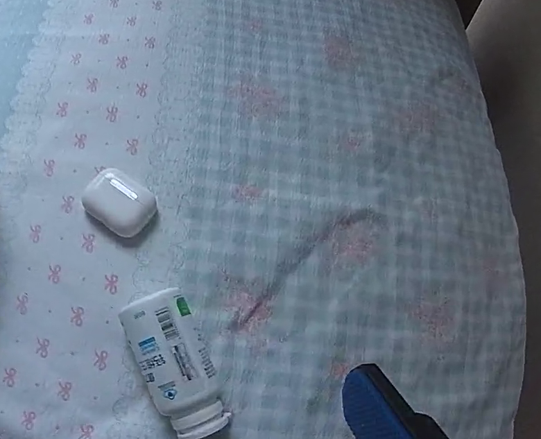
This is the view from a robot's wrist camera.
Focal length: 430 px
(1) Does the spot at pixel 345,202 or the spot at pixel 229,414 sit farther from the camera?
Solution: The spot at pixel 345,202
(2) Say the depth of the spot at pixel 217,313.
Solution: About 32.6 centimetres
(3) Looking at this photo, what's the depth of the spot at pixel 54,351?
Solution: About 29.0 centimetres
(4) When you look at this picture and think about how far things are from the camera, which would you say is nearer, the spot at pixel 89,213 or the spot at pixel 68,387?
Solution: The spot at pixel 68,387
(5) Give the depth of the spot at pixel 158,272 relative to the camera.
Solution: About 32.8 centimetres
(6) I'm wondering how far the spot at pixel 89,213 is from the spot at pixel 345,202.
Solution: About 22.2 centimetres
